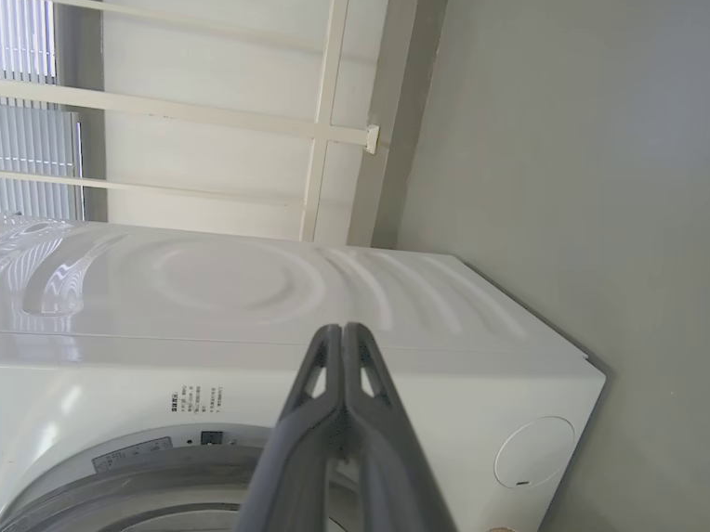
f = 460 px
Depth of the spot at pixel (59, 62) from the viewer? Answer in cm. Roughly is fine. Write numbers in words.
Ninety-four centimetres.

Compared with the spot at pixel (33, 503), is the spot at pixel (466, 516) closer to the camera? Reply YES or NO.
NO.

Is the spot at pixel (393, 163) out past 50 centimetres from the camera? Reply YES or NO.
YES.

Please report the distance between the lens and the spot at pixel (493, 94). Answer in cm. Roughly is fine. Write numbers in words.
Seventy-eight centimetres.

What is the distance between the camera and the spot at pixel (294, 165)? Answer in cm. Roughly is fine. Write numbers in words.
One hundred sixteen centimetres.

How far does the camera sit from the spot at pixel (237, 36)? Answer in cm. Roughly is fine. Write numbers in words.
One hundred three centimetres.

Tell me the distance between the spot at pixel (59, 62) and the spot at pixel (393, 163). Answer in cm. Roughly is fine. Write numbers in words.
Seventy-six centimetres.

